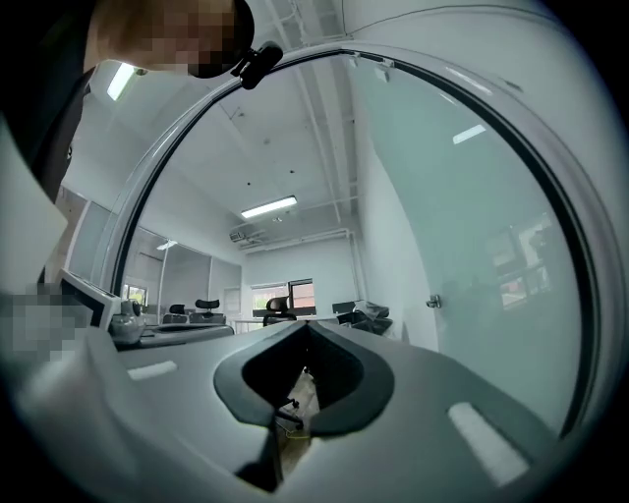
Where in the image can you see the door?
(473, 247)

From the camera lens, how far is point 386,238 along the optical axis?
1.896 metres

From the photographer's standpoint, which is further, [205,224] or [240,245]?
[240,245]

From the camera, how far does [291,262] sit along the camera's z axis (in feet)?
14.940

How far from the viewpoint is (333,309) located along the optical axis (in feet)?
11.904

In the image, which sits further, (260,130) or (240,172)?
(240,172)

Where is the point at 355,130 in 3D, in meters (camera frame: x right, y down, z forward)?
(0.719, -1.988, 2.051)

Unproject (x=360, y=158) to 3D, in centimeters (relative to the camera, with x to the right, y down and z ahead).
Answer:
(84.8, -159.9, 233.4)

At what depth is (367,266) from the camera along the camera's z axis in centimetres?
388.0

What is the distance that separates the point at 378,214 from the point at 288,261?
10.506 feet

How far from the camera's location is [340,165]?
2616 millimetres

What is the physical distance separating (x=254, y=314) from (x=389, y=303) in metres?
3.918

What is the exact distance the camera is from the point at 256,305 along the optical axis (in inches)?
181.24

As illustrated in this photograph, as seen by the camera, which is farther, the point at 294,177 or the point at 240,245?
the point at 240,245

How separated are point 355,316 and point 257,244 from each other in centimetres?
382.6

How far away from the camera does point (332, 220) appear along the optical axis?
4437 mm

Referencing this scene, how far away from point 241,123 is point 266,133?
1.530 feet

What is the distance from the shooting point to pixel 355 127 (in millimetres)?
1984
